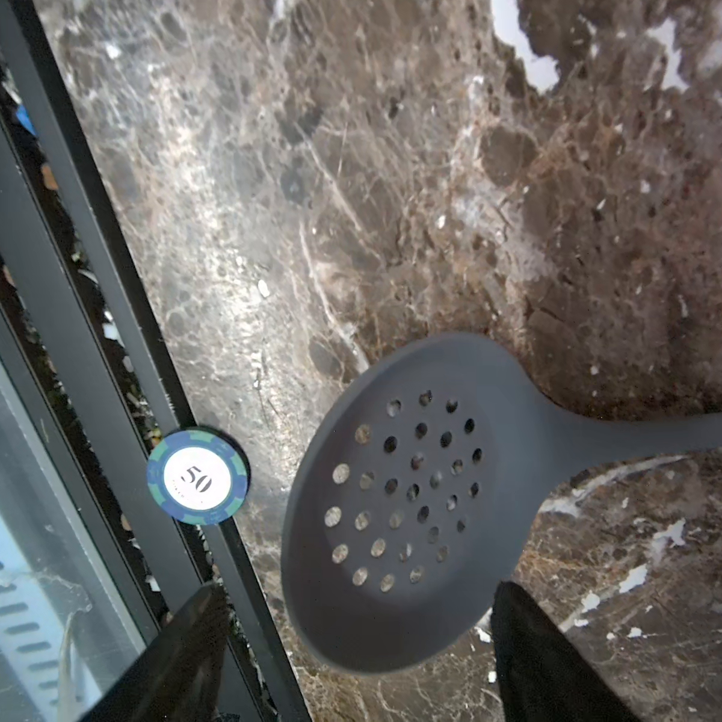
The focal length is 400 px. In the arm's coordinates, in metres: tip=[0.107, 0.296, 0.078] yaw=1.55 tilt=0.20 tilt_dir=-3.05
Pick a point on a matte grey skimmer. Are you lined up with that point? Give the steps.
Matte grey skimmer: pixel (409, 500)
Going straight down, the gripper lands at: (360, 519)
Offset right in the picture ≈ 0.017 m
Offset up in the picture ≈ -0.001 m
Picture right, in the arm's axes = (cos(yaw), sin(yaw)) = (cos(1.55), sin(1.55)) = (0.021, 1.000)
Picture up, in the arm's axes = (-sin(yaw), cos(yaw)) = (-1.000, 0.021)
Move = offset right × picture right + offset up × picture up = 0.017 × (0.021, 1.000) + (-0.001) × (-1.000, 0.021) = (0.001, 0.017) m
Target = tip + move = (0.107, 0.296) + (0.001, 0.017) = (0.108, 0.313) m
Length of the move = √(0.001² + 0.017²) = 0.017 m
Lined up (within 0.02 m)? 0.017 < 0.02, so yes
